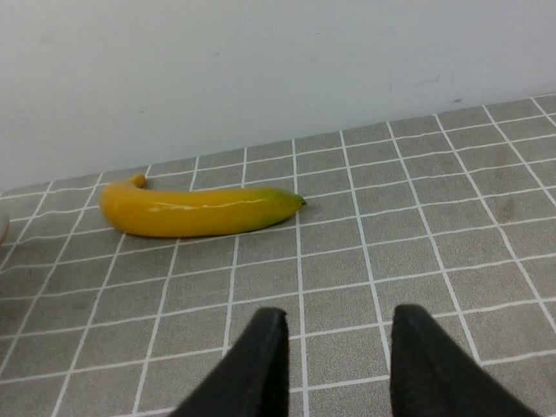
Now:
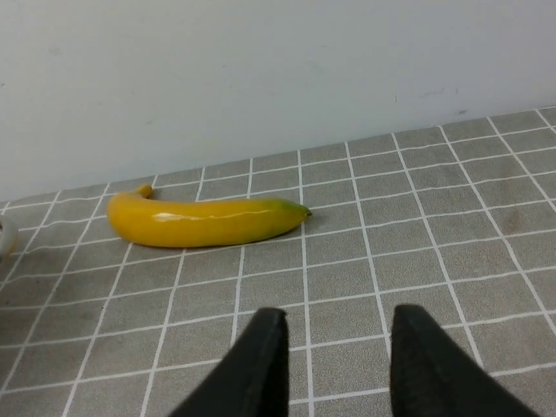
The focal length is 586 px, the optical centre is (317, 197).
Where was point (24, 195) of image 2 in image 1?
[16, 185]
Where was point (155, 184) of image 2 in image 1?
[148, 173]
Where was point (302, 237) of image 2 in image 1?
[297, 226]
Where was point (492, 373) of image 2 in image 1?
[488, 361]
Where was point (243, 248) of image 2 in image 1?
[237, 238]
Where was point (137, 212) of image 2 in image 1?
[130, 201]
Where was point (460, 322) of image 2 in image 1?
[455, 311]
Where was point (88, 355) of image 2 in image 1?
[81, 346]
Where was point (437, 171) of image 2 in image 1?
[433, 160]
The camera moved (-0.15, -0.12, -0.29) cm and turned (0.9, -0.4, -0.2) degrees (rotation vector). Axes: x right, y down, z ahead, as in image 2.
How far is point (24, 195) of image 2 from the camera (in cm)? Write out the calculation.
Same point in image 1: (16, 185)
Lens distortion: small
With the camera's turn undone = (16, 185) rotated by (-0.9, 0.4, 0.2) degrees = (21, 193)
Parallax in x = 21 − 24 = -3 px, too small to triangulate
Estimated depth ≈ 60.8 cm
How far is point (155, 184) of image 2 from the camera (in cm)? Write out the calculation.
Same point in image 1: (148, 173)
Lens distortion: small
With the camera's turn undone = (148, 173) rotated by (-0.9, 0.4, 0.2) degrees = (153, 182)
Parallax in x = 153 − 155 = -2 px, too small to triangulate
Estimated depth ≈ 57.7 cm
